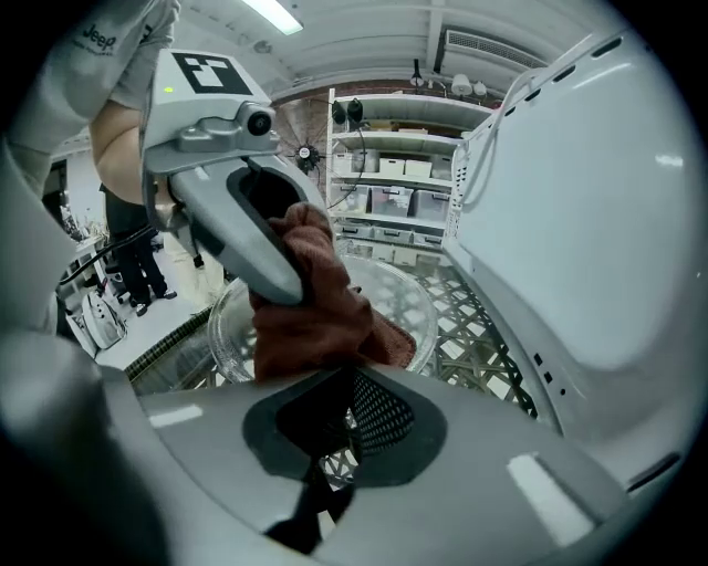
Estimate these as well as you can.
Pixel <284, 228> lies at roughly 107 mm from the camera.
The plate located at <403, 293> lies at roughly 237 mm from the camera.
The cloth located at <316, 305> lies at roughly 101 mm from the camera.
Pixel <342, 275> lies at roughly 102 mm from the camera.
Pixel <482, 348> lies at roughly 151 mm from the camera.
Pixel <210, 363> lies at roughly 121 mm from the camera.
